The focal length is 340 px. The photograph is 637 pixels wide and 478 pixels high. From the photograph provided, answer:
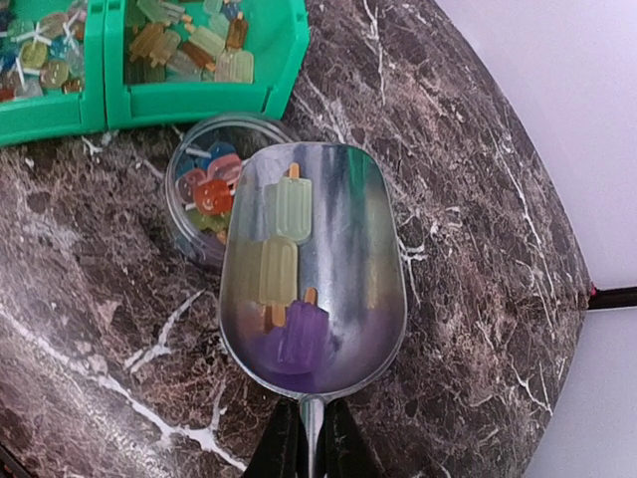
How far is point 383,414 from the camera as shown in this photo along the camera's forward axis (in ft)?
0.84

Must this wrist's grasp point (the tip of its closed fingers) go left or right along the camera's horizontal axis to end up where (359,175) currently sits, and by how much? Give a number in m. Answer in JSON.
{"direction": "right", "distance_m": 0.019}

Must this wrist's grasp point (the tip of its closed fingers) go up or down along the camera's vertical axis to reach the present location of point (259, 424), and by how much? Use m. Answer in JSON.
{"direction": "down", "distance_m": 0.076}

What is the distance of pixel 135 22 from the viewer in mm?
192

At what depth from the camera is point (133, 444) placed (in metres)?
0.17

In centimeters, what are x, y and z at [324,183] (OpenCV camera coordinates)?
(0.6, -2.1, 12.5)

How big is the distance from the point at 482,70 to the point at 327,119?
1.099 feet

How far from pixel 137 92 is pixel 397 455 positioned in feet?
1.12

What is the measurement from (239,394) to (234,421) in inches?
0.78

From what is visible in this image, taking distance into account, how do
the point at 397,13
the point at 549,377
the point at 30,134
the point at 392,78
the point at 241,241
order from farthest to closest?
the point at 549,377, the point at 397,13, the point at 392,78, the point at 30,134, the point at 241,241

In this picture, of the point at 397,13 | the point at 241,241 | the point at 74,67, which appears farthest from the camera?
the point at 397,13

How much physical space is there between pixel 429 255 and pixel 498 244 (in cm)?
12.6

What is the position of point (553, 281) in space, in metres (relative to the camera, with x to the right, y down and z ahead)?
(0.374, 0.064, 0.428)

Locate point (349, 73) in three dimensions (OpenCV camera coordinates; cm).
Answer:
(3.9, -16.2, 30.4)

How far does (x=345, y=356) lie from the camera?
3.81 inches

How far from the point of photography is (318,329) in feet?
0.33

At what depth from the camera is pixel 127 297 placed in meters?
0.19

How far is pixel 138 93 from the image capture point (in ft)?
0.56

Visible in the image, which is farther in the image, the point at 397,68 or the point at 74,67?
the point at 397,68

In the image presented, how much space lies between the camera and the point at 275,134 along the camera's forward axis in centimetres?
20.1

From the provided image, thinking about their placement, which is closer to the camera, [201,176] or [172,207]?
[172,207]

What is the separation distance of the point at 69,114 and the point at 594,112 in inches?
25.09

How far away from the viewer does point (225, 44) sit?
8.99 inches

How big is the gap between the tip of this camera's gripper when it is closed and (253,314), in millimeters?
35

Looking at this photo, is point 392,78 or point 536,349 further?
point 536,349

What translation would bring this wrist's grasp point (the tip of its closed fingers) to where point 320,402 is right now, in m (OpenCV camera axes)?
(0.003, -0.009, -0.012)

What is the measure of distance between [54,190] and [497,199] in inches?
17.61
